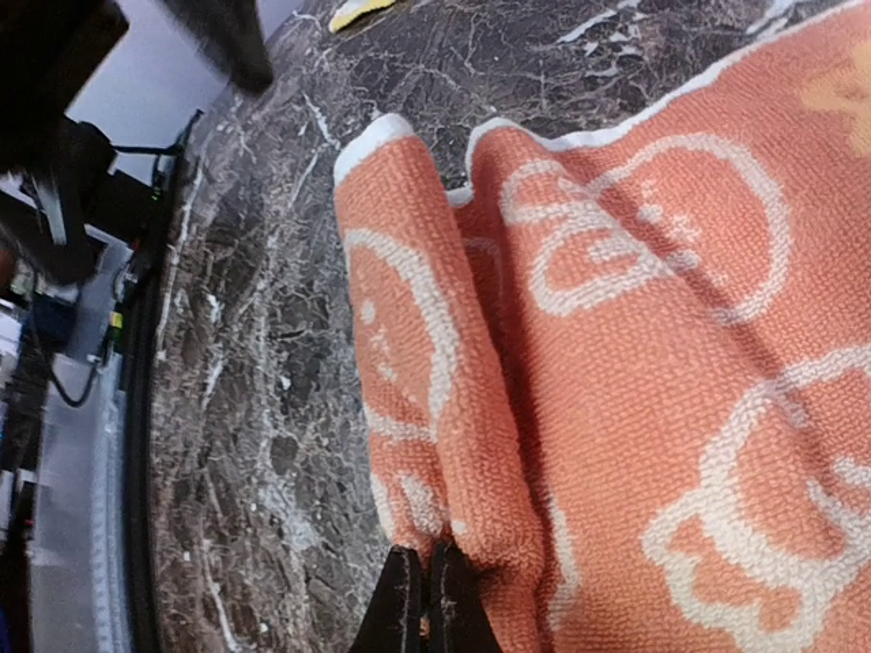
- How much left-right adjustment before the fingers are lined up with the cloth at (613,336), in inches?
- right by 1.2 in
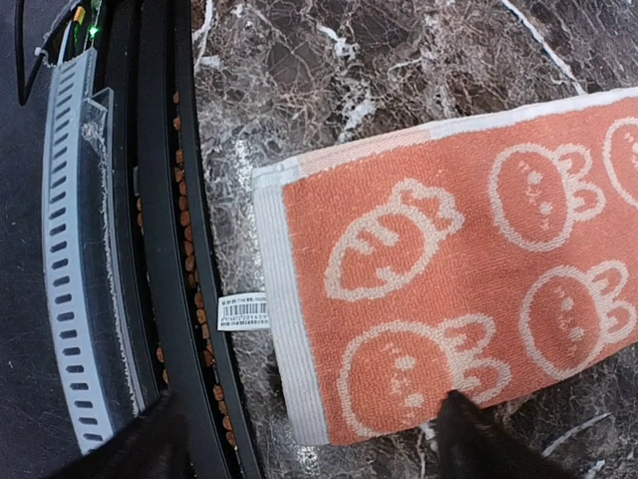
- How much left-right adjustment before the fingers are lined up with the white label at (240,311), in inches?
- left by 1.2 in
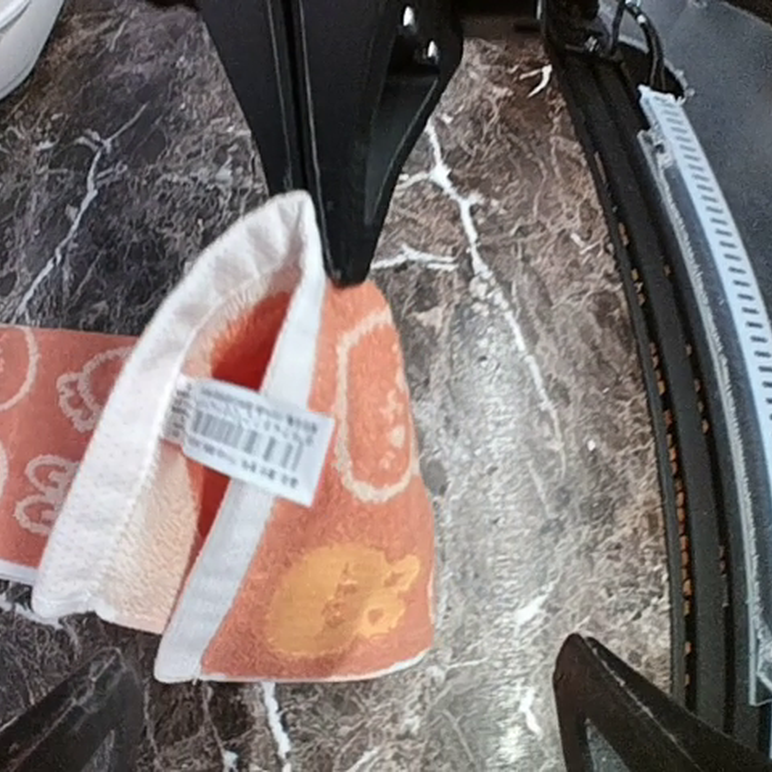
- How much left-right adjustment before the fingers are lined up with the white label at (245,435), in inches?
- left by 0.8 in
